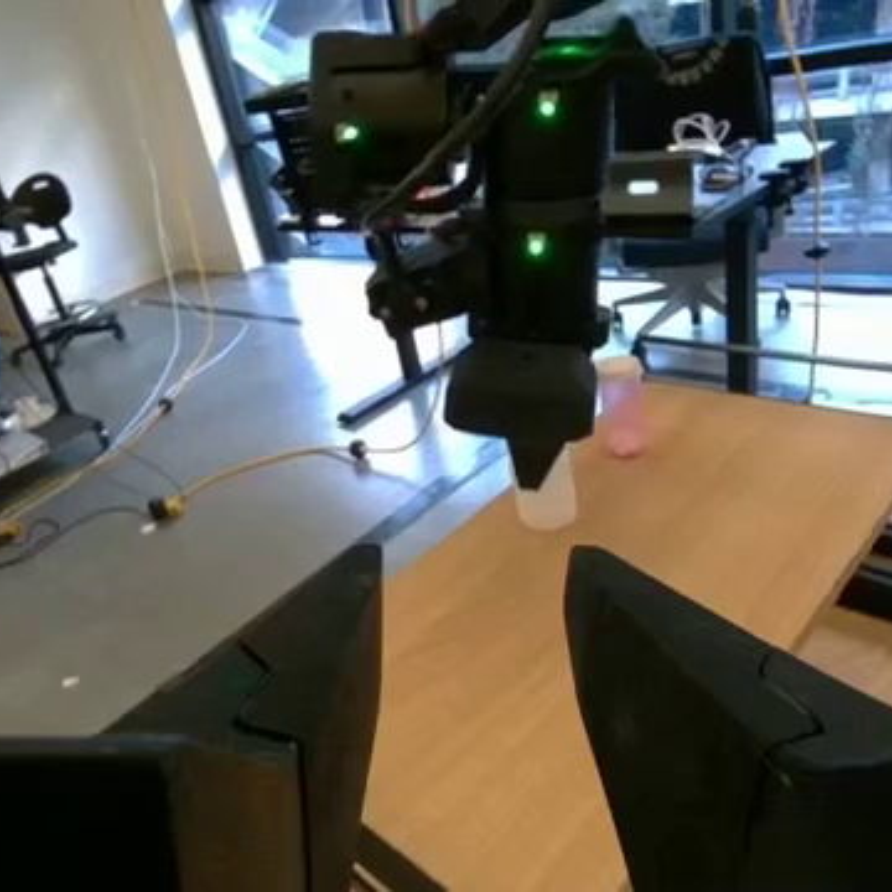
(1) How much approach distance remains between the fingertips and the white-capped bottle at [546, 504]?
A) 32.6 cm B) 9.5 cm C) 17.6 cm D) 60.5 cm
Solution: A
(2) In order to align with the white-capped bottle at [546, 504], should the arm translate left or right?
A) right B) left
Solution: A
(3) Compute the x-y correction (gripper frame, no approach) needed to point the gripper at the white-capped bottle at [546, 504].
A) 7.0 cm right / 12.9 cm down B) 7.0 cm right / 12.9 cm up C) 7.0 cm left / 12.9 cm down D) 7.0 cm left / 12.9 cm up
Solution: A
